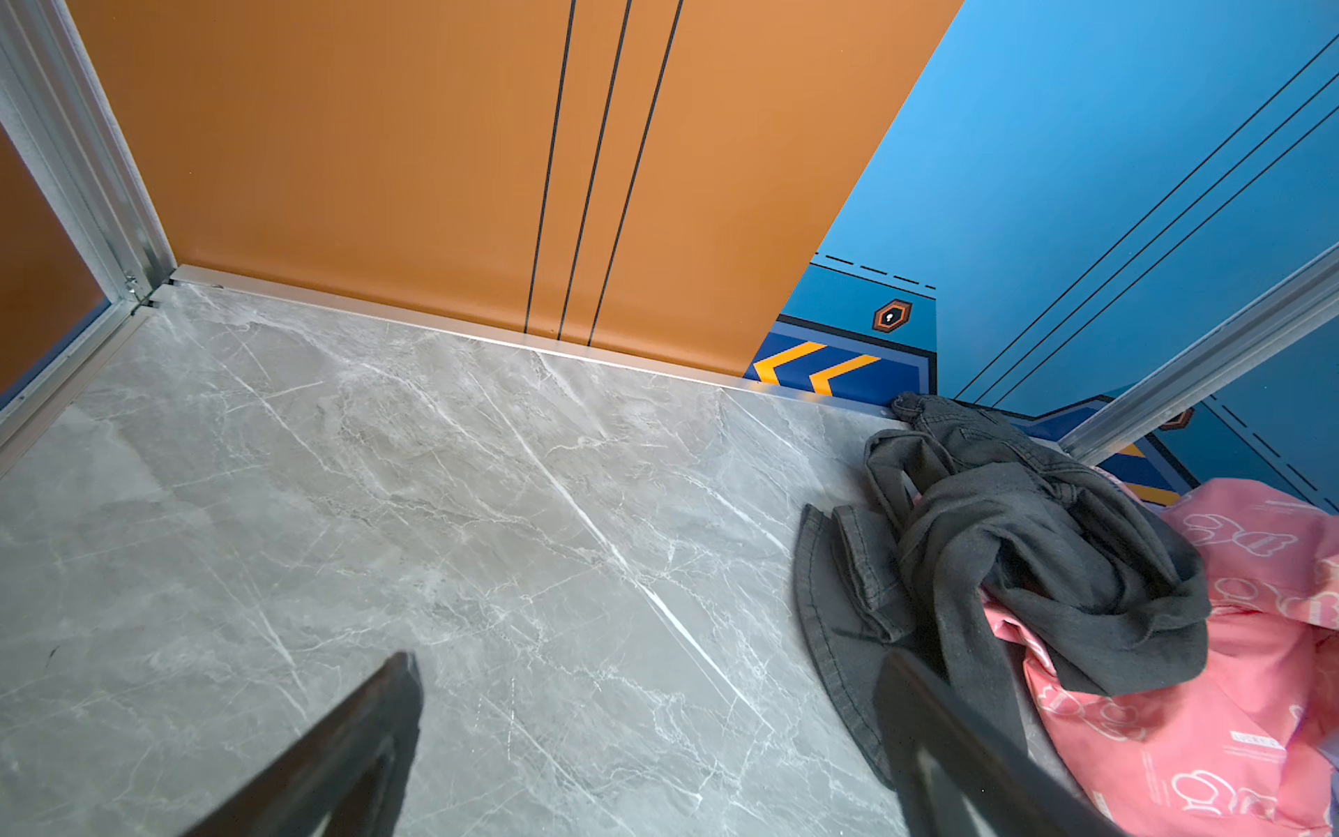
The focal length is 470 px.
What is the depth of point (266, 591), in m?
0.29
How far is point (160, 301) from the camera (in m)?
0.40
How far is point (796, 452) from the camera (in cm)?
52.0
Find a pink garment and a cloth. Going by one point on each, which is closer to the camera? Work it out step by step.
Pink garment: at (1197, 757), depth ≈ 32.8 cm
Cloth: at (1020, 524), depth ≈ 37.9 cm
Comparison: 32.8 < 37.9
Closer to the camera: pink garment
